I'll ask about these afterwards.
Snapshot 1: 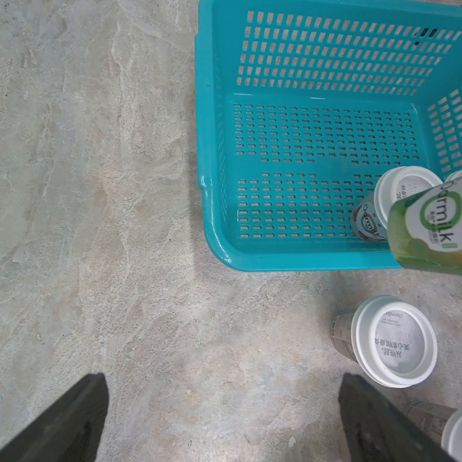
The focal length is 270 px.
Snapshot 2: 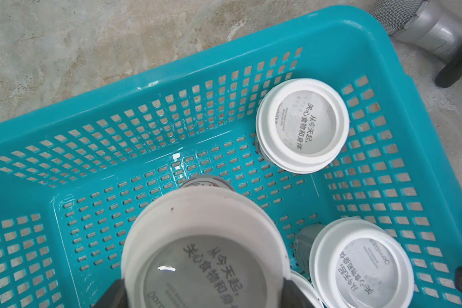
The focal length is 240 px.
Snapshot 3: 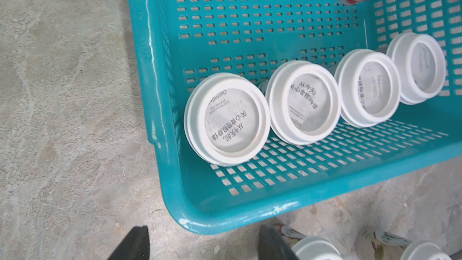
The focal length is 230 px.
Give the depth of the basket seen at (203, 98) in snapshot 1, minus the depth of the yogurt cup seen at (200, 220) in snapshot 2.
14.6 centimetres

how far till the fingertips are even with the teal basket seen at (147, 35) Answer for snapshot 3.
about 7.9 centimetres

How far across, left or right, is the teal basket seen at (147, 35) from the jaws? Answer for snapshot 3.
3.5 centimetres left

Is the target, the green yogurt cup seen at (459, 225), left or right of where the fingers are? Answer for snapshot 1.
right

